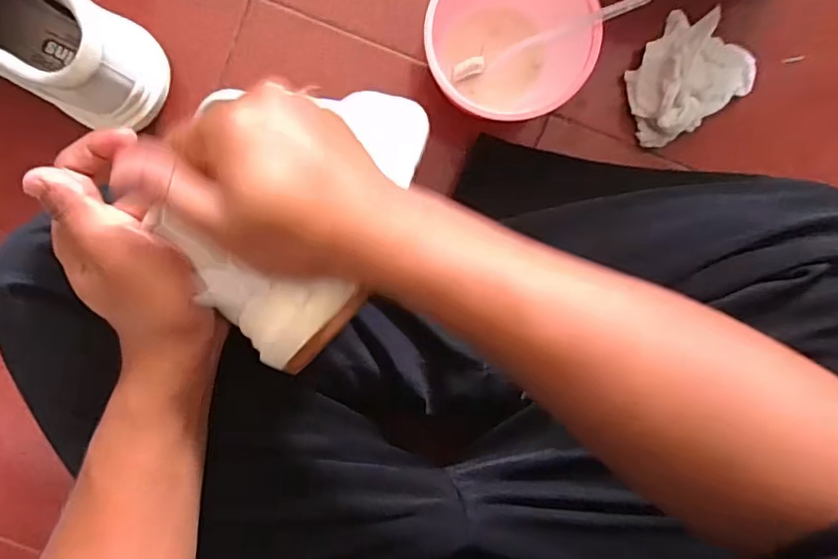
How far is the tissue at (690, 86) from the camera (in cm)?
50.1
